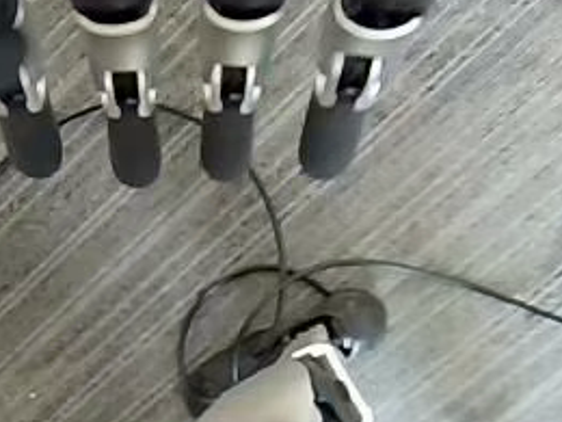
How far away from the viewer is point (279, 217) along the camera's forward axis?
1.723 feet

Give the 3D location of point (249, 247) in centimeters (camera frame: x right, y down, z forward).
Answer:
(-2.4, 2.8, 52.4)

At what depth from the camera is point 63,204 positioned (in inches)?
20.32

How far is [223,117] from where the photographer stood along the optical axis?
18.7 cm

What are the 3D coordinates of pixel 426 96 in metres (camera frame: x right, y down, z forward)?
(0.101, -0.080, 0.530)

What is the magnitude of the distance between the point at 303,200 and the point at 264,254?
0.050 m

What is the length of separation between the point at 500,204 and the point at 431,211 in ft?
0.156

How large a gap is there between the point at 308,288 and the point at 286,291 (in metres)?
0.016

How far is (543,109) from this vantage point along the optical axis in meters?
0.534

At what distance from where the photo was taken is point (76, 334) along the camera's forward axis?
0.514 meters

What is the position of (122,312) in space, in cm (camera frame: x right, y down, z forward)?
(-12.3, 7.9, 51.7)

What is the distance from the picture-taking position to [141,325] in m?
0.517

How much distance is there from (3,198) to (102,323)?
12.7cm

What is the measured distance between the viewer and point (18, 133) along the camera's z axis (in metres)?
0.155

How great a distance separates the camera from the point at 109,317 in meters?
0.516

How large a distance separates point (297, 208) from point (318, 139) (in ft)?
1.150

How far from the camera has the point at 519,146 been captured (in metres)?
0.534

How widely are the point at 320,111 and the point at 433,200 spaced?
0.377 metres
